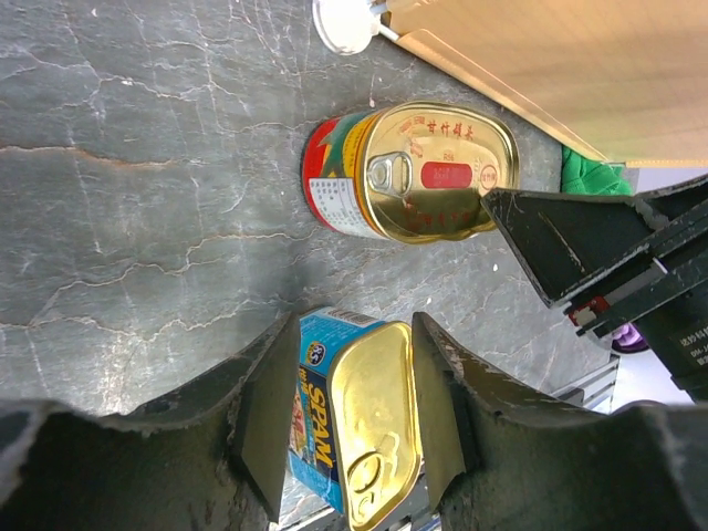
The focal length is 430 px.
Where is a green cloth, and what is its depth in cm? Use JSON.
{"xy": [591, 177], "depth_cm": 46.3}
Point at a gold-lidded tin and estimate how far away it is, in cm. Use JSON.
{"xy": [404, 172], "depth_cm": 19.9}
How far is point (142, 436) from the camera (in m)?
0.04
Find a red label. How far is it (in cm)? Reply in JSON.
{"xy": [436, 174], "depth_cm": 21.9}
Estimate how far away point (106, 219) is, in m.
0.15
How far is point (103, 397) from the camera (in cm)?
16.0
